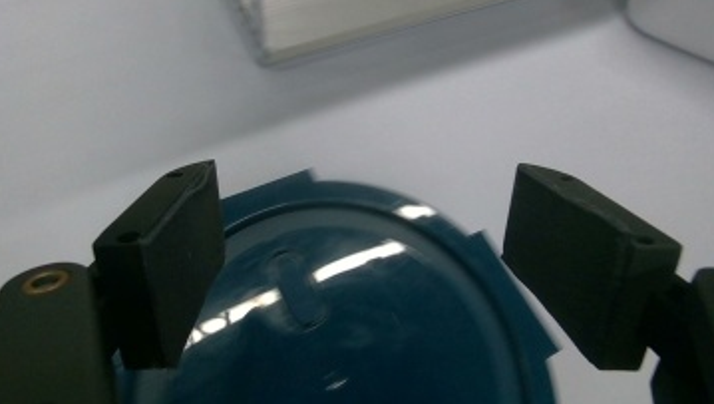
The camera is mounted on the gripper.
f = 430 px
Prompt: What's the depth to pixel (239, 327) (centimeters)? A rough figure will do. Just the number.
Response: 14

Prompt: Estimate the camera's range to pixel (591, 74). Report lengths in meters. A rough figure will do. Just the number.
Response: 0.32

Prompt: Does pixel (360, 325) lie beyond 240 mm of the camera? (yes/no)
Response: no

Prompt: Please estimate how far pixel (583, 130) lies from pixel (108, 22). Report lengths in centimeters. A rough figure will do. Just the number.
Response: 33

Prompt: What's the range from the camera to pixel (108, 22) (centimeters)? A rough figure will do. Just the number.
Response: 28

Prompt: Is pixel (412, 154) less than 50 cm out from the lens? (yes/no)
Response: yes

